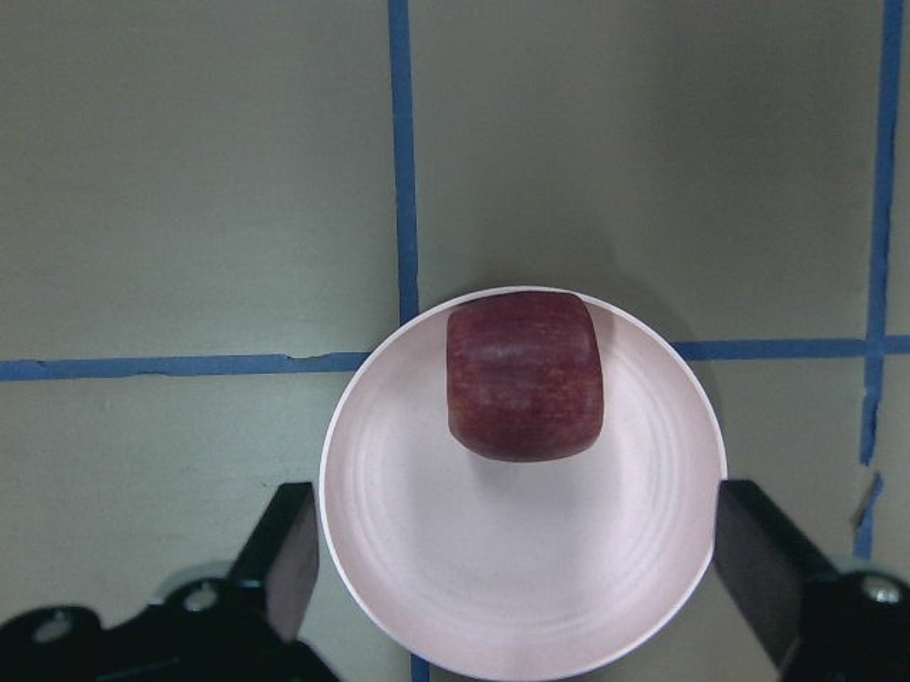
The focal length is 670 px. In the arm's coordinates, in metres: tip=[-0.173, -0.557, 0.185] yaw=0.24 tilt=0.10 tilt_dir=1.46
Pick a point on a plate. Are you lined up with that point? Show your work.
Plate: at (506, 571)
Where the gripper would land: (493, 406)
Gap right in the picture ≈ 0.009 m
Gap up in the picture ≈ -0.107 m
Picture right, in the arm's axes = (cos(yaw), sin(yaw)) = (cos(0.24), sin(0.24)) = (0.971, 0.238)
Picture up, in the arm's axes = (-sin(yaw), cos(yaw)) = (-0.238, 0.971)
Move = gap right × picture right + gap up × picture up = 0.009 × (0.971, 0.238) + (-0.107) × (-0.238, 0.971) = (0.034, -0.102) m
Target = tip + move = (-0.173, -0.557) + (0.034, -0.102) = (-0.139, -0.659) m
Distance to move = √(0.034² + (-0.102)²) = 0.108 m
Lined up (within 0.02 m)? 0.108 ≥ 0.02, so no
